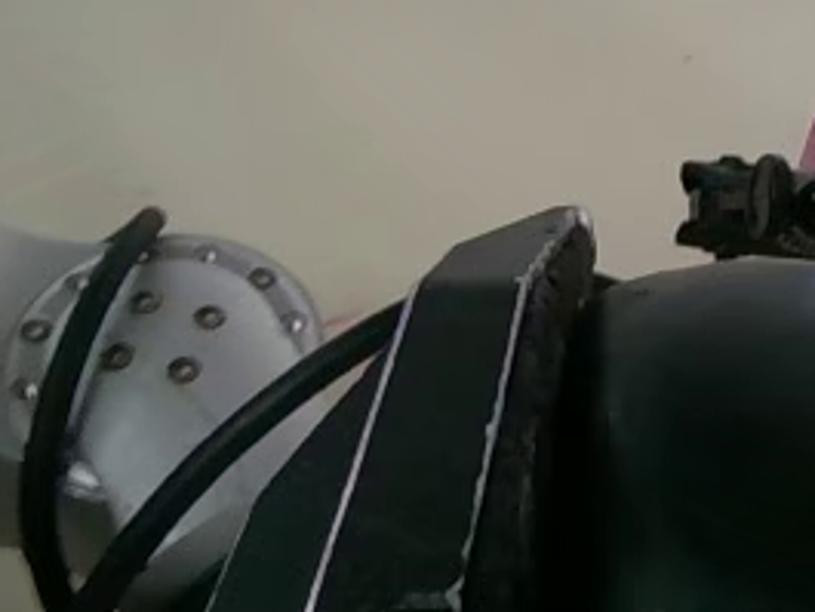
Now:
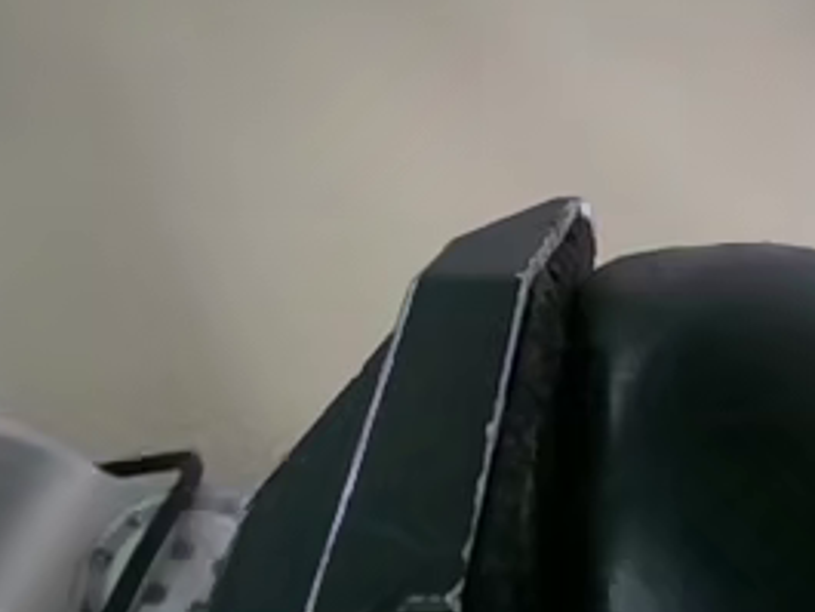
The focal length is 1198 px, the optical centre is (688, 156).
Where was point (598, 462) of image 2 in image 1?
on the gripper
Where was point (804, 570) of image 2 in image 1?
on the gripper
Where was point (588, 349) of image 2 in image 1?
on the gripper
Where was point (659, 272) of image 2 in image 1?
on the gripper
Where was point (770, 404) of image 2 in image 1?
on the gripper
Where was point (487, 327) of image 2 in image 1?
on the gripper
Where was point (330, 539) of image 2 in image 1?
on the gripper
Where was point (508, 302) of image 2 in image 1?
on the gripper
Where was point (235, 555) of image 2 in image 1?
on the gripper
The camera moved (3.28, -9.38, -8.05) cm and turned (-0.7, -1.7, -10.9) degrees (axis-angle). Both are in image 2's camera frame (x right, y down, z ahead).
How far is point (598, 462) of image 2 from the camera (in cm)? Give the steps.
Match in image 1: it moves with the camera, so can't triangulate
Depth ≈ 7.4 cm
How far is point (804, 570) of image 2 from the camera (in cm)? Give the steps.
Match in image 1: it moves with the camera, so can't triangulate
Depth ≈ 6.7 cm
